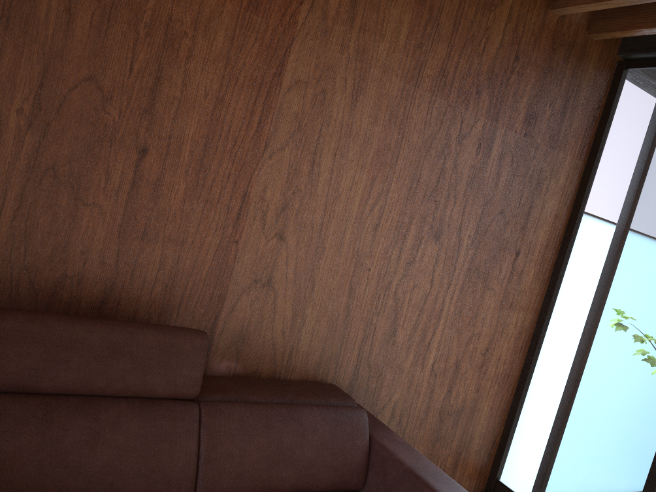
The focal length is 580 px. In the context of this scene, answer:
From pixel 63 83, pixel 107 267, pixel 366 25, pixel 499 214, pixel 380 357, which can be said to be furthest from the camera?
pixel 499 214

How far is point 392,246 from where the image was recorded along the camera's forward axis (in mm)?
2340

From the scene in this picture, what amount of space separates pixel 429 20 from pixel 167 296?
1.40 m

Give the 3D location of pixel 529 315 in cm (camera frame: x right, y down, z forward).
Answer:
(100, 35, 286)

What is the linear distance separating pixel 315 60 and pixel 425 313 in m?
1.16

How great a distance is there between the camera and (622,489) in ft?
7.92

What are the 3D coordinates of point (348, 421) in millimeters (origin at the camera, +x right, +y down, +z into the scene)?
(73, 616, 2030)

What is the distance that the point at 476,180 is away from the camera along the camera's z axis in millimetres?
2495

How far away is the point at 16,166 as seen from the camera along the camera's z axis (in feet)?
5.33

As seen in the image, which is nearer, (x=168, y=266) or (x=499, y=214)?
(x=168, y=266)

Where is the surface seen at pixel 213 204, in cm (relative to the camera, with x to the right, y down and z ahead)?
(-38, -14, 193)

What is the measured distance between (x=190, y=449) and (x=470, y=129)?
1.64 m

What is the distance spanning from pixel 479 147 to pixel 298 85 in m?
0.89

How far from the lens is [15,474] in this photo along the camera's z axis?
1.44 meters

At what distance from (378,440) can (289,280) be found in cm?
66

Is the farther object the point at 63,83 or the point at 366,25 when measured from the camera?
the point at 366,25

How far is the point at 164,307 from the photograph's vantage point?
6.30 feet

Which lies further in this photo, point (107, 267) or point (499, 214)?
point (499, 214)

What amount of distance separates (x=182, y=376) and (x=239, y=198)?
24.2 inches

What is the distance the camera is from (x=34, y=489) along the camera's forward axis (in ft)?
4.76

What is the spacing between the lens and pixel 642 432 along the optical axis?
7.84ft

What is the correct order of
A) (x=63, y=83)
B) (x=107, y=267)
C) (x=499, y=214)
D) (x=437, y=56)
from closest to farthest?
1. (x=63, y=83)
2. (x=107, y=267)
3. (x=437, y=56)
4. (x=499, y=214)

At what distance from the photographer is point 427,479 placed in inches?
73.0
